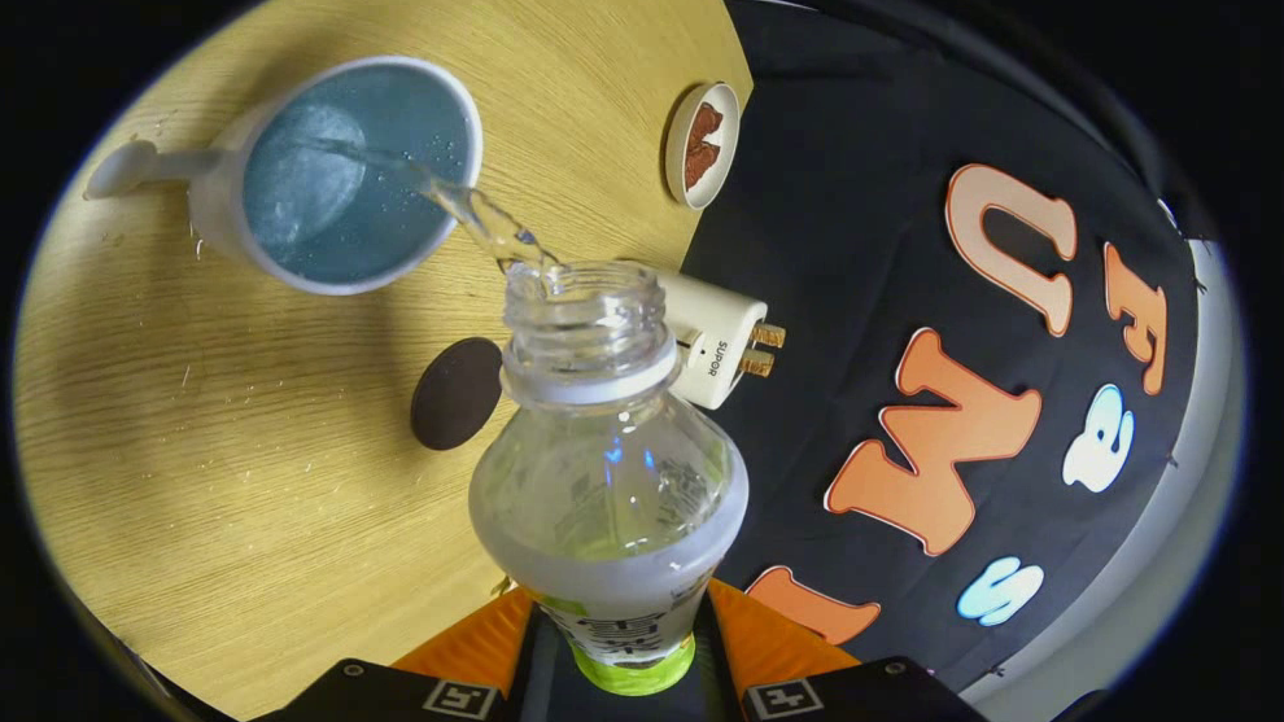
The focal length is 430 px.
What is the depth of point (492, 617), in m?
0.111
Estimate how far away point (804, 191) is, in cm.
57.7
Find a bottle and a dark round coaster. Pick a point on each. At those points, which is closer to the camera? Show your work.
Bottle: pixel (608, 490), depth ≈ 7.6 cm
Dark round coaster: pixel (458, 390), depth ≈ 34.8 cm
Compare the depths: 7.6 < 34.8
Answer: bottle
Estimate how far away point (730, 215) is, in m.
0.627
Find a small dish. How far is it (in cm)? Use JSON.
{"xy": [712, 95], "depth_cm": 35.9}
